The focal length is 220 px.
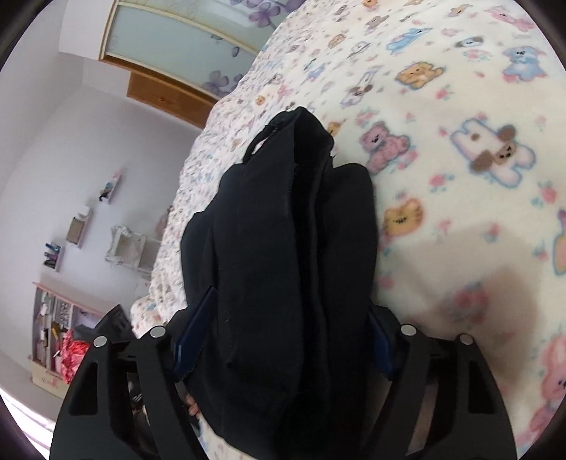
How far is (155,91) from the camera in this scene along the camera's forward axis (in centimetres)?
228.8

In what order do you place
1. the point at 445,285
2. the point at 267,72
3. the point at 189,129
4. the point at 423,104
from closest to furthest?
the point at 445,285 < the point at 423,104 < the point at 267,72 < the point at 189,129

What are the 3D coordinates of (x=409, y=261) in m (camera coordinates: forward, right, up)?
(0.085, 0.056, -0.014)

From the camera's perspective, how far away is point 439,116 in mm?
85

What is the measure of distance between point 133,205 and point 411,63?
112.98 inches

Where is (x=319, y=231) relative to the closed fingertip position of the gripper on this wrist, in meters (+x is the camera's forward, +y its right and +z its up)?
(-0.023, 0.017, 0.036)

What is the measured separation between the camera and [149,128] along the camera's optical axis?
101.00 inches

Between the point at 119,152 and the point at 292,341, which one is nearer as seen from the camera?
the point at 292,341

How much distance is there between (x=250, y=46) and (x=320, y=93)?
2037 mm

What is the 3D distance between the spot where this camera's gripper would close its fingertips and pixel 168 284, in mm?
641

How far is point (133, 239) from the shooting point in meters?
1.919

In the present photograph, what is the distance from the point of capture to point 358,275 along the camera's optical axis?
0.093 metres

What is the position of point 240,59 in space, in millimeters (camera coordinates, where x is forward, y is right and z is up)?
(1623, -415, 1666)

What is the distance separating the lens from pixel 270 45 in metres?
0.770

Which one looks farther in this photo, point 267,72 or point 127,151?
point 127,151

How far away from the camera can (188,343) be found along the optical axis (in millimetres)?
74

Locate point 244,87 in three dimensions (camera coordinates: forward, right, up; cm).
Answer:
(79.4, -16.8, 62.4)

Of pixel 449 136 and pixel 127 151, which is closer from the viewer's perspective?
pixel 449 136

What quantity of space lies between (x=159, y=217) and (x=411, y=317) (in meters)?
2.828

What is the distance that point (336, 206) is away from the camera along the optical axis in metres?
0.110

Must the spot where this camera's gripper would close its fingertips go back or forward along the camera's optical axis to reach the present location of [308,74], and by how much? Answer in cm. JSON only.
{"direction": "forward", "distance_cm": 11.9}

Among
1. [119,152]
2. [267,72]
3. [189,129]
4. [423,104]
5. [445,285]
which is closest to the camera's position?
[445,285]

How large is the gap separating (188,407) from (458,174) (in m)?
0.355

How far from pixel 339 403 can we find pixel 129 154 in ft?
10.706

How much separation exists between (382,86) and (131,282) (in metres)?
2.636

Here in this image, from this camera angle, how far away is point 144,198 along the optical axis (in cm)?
233.3

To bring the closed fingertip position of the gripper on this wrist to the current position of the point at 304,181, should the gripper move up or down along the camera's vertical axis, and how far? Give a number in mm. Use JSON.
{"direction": "up", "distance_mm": 62}
